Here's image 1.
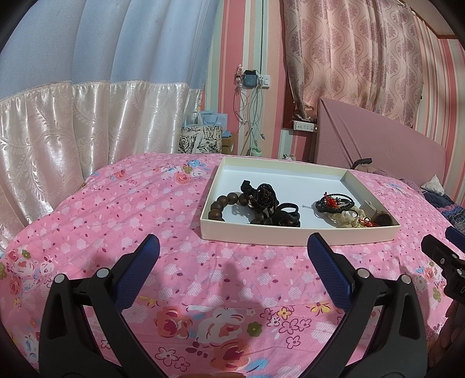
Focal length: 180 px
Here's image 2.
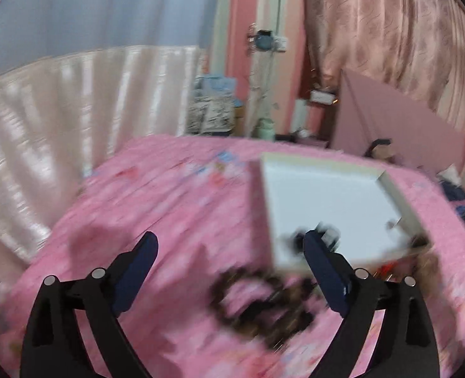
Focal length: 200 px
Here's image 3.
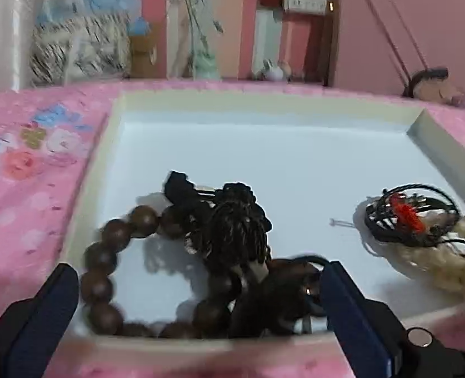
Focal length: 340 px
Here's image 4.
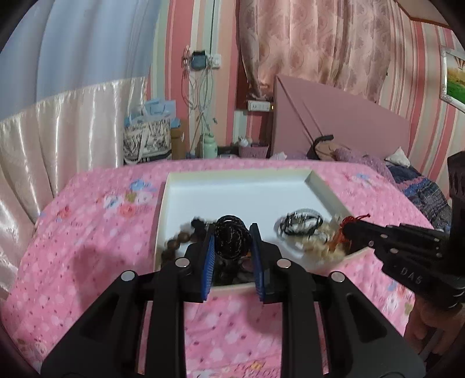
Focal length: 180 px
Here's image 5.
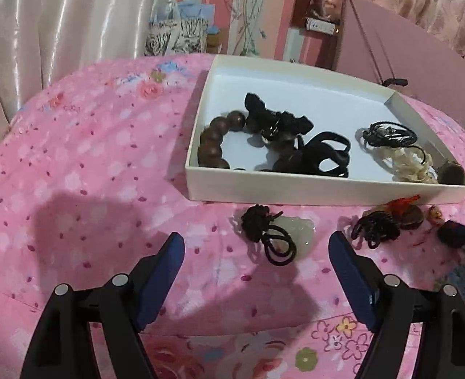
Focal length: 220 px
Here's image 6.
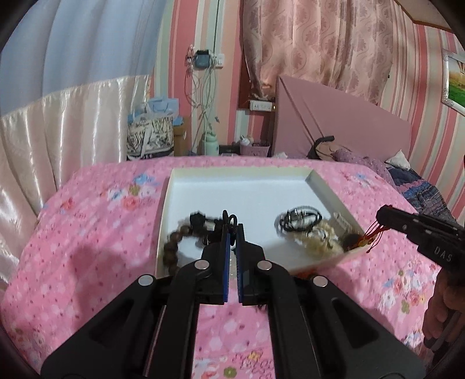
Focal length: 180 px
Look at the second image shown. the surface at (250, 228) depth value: 256 mm
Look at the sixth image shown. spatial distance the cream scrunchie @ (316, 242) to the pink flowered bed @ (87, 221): 379 mm
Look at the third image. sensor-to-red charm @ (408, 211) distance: 203 mm
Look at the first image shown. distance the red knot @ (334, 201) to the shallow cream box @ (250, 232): 163 mm
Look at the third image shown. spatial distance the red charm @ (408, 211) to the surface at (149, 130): 226 mm
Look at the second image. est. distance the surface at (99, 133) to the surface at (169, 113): 259 mm
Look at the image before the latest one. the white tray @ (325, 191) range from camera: 151 mm
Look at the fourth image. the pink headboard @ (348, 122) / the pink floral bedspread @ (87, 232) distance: 1550 mm
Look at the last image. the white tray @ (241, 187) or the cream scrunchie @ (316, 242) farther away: the white tray
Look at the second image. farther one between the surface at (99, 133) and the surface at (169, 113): the surface at (169, 113)
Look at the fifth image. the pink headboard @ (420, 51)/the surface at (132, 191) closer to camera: the surface at (132, 191)
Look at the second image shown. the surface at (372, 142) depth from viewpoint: 986 mm
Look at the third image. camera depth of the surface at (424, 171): 298 mm
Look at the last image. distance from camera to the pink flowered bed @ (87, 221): 235 mm
